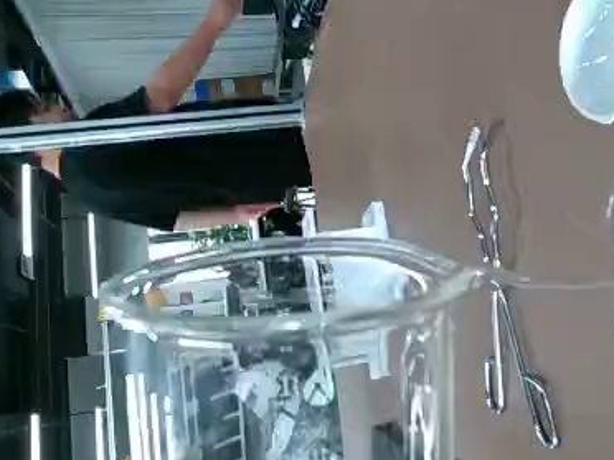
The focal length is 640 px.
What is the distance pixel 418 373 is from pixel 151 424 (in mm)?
45

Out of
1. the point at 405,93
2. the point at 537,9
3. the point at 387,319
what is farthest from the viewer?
the point at 405,93

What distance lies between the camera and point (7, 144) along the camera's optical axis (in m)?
1.29

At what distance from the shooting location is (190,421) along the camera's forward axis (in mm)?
107

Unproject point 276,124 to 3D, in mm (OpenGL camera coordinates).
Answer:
(-63, 227, -1374)

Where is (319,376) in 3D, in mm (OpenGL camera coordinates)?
(2, -23, -103)

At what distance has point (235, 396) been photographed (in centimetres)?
10.5

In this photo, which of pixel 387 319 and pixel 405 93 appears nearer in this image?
pixel 387 319

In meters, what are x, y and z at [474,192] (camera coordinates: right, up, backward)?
(0.136, 0.031, -0.507)

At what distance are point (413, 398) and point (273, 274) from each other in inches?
1.96

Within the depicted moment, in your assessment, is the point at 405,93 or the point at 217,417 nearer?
the point at 217,417

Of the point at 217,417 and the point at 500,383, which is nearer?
the point at 217,417

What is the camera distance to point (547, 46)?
37.2cm

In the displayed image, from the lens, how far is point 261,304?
0.478 feet

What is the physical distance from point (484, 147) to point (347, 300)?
0.37 metres

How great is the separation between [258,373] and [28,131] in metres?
1.32

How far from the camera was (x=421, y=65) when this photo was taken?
23.56 inches

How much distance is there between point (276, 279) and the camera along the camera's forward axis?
14.6 cm

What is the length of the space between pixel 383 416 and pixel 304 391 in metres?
0.01

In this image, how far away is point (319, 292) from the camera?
0.469 ft

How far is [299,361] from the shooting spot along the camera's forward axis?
10.3 centimetres

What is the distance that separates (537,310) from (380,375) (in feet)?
1.17

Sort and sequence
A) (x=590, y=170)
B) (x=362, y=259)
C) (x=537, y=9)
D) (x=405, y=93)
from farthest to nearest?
(x=405, y=93)
(x=537, y=9)
(x=590, y=170)
(x=362, y=259)
